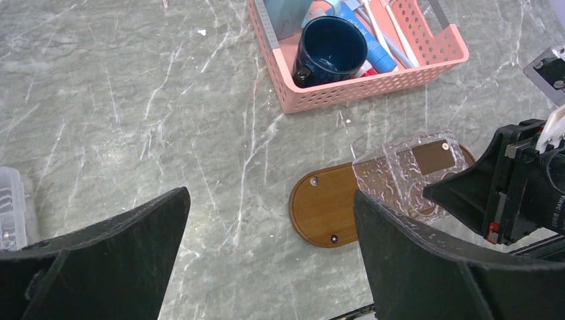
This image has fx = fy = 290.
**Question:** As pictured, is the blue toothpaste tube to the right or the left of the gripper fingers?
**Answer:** right

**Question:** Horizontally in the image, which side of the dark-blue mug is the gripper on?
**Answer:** left

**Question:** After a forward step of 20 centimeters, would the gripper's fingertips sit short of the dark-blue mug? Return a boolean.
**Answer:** true

